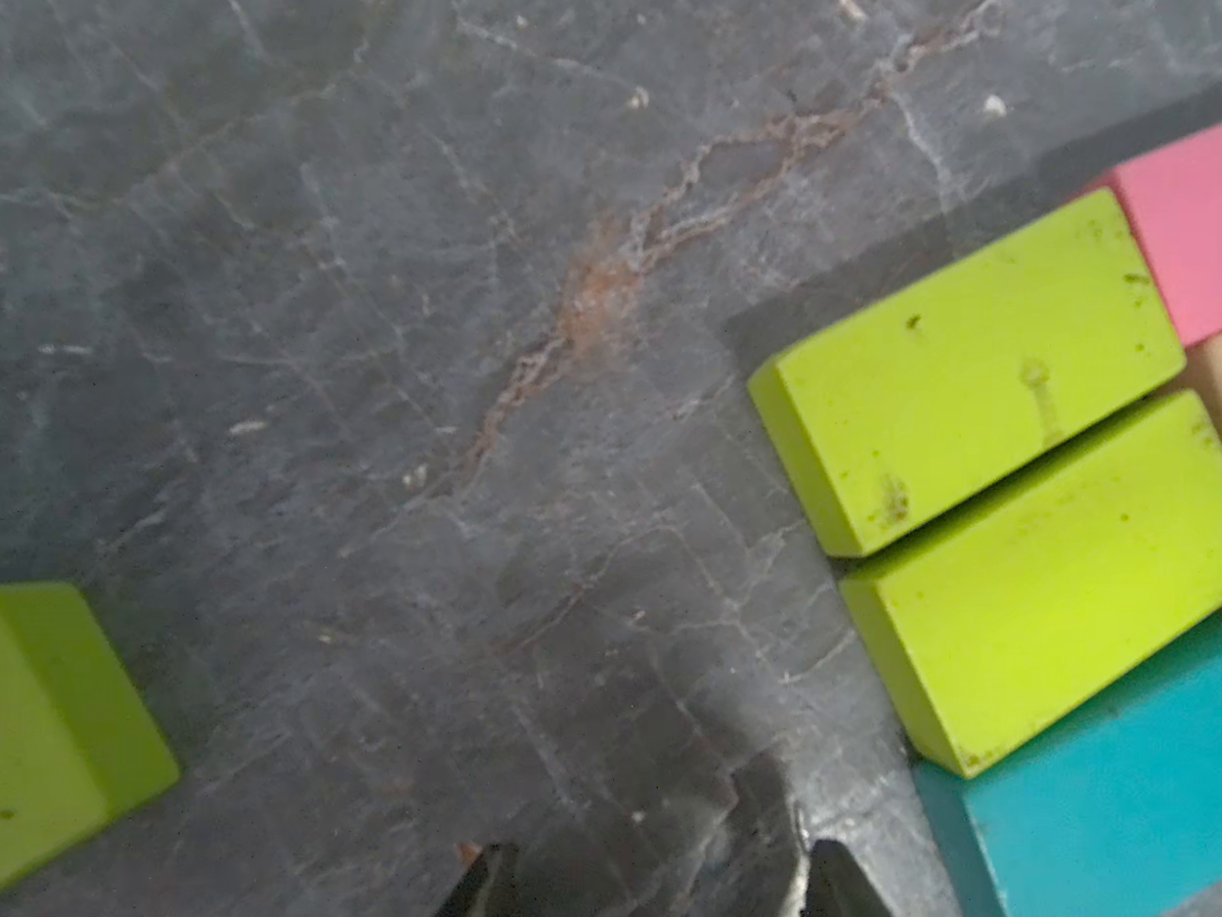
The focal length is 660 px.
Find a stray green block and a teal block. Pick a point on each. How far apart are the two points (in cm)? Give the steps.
Stray green block: at (905, 407), depth ≈ 9.4 cm
Teal block: at (1192, 765), depth ≈ 9.8 cm
Gap across the image ≈ 6.7 cm
Depth gap = 9.8 - 9.4 = 0.4 cm
Distance = √(gap across the image² + depth gap²) = √(6.7² + 0.4²) = 6.7 cm
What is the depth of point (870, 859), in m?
0.105
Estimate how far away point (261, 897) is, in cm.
9.1
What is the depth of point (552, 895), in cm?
9.7
